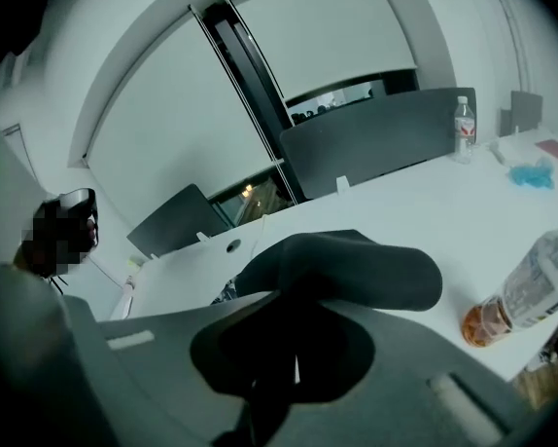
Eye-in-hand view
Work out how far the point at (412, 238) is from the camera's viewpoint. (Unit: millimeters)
around 225 mm
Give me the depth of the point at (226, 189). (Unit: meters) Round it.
around 0.69 m
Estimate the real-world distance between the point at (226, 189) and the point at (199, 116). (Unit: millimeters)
around 350 mm
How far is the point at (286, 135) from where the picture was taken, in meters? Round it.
around 0.36 m
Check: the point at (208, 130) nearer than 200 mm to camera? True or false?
false
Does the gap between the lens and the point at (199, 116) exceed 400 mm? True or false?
true
